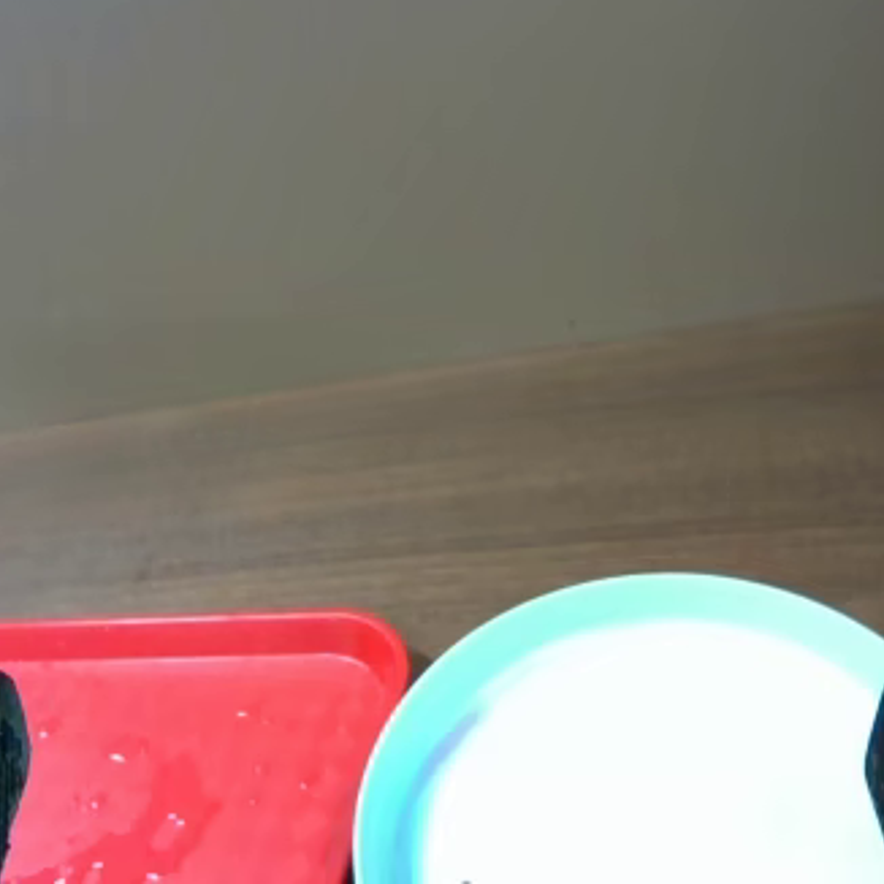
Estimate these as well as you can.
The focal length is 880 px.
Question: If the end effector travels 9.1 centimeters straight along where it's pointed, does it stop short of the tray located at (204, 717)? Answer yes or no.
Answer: Yes

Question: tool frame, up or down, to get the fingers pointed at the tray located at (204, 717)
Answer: Down

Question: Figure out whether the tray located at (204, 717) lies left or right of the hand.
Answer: Left

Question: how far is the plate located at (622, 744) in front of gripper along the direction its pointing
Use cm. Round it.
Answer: Approx. 15 centimeters

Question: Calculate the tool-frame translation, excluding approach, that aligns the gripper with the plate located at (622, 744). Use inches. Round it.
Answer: 2 inches right, 6 inches down

